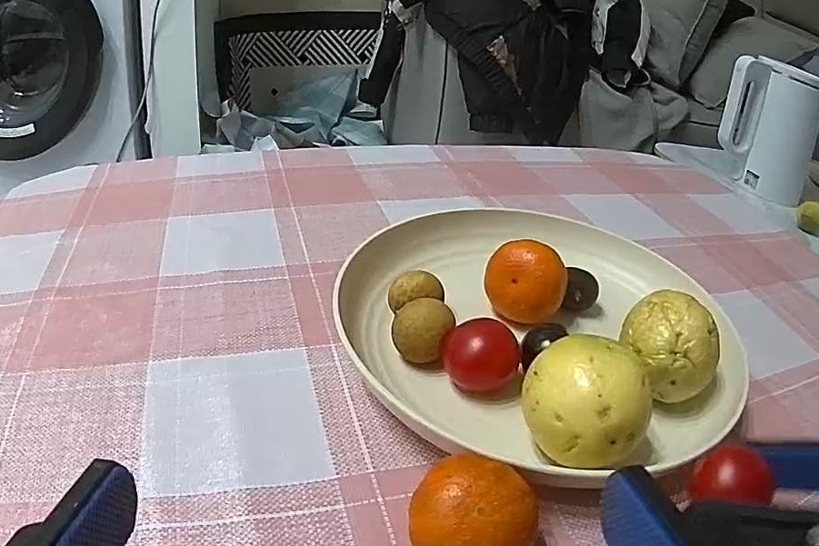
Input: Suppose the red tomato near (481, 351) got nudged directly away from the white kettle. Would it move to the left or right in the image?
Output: left
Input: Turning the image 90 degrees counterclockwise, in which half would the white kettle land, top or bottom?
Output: top
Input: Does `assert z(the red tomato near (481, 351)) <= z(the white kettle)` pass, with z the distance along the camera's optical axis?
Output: yes
